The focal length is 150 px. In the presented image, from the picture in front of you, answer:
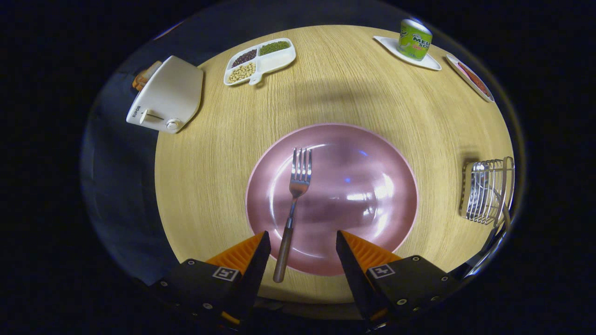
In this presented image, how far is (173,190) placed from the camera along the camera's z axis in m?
0.268

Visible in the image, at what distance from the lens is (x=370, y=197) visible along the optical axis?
0.555ft

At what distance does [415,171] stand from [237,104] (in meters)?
0.304

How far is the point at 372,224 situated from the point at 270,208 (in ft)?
0.439

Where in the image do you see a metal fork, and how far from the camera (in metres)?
(298,179), 0.187 metres

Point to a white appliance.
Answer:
(165, 95)

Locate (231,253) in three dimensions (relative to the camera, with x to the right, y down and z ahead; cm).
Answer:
(-5.6, 7.2, 9.6)

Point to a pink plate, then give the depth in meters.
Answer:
[363,153], 0.169 meters

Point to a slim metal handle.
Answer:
[506, 218]

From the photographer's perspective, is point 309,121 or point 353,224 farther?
point 309,121

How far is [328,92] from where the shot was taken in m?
0.192

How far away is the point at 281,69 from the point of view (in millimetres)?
213

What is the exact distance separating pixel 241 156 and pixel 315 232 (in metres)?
0.166

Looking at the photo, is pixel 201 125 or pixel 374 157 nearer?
pixel 374 157

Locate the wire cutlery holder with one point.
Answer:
[486, 190]

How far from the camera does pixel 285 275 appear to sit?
0.660ft

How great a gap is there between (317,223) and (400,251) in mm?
139

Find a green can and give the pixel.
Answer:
(414,39)

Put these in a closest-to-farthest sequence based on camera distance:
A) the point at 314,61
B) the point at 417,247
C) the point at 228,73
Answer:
the point at 417,247 → the point at 314,61 → the point at 228,73

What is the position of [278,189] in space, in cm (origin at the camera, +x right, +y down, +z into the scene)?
(-3.0, 2.3, 19.3)

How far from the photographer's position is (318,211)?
0.185m

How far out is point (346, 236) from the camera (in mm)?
127

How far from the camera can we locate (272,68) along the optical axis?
0.662 feet
